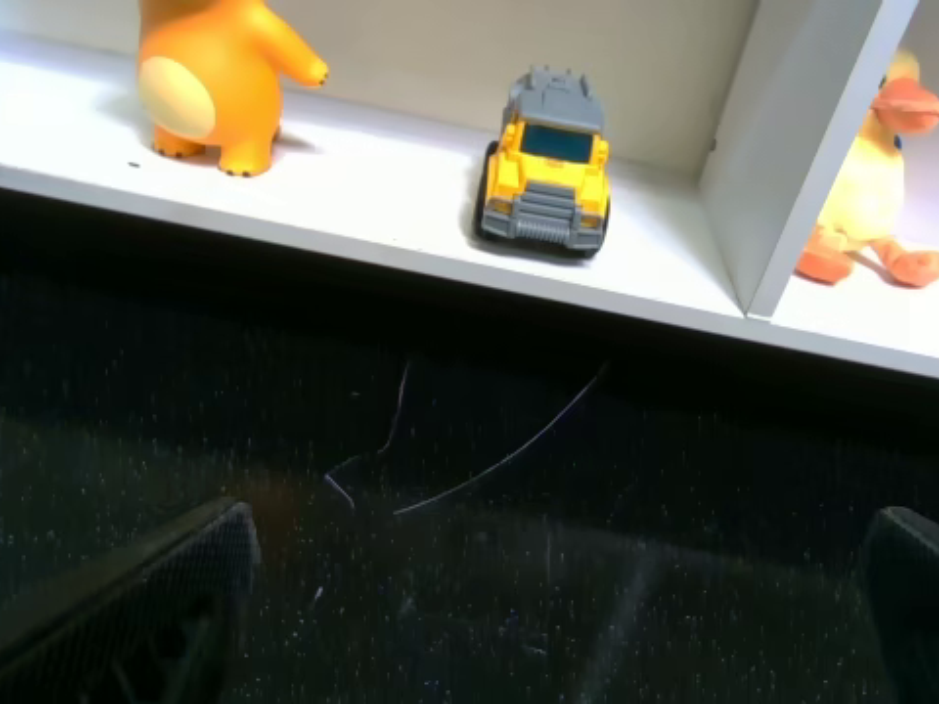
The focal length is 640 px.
How far should the end effector advance along its axis to be level with the yellow truck at 548,165? I need it in millimetres.
Answer: Approx. 229 mm.
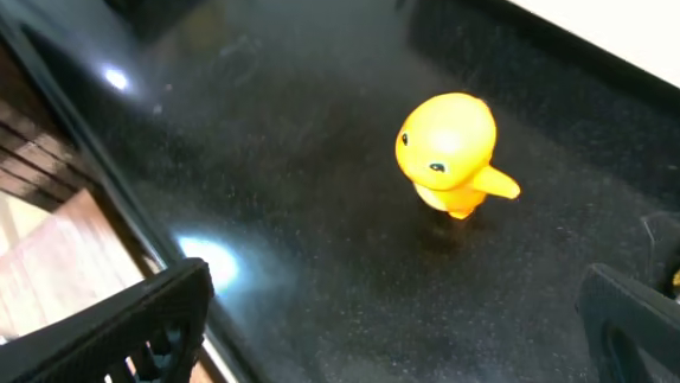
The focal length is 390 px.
How far should the end effector advance along its axis to be level with the orange duck at 453,158? I need it in millimetres.
Answer: Approx. 161 mm.
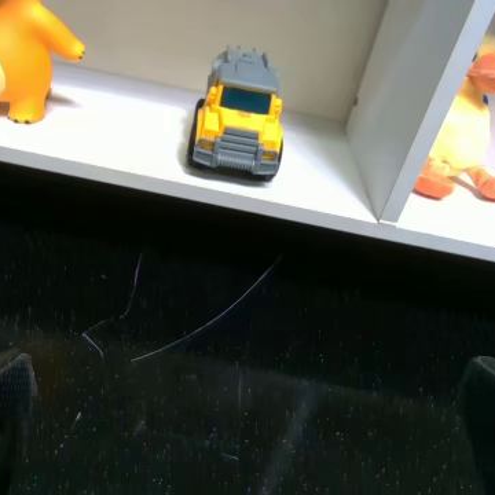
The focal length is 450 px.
How far should the end effector advance along its axis to be level with the yellow truck at 237,110? I need it in millimetres.
Answer: Approx. 232 mm.
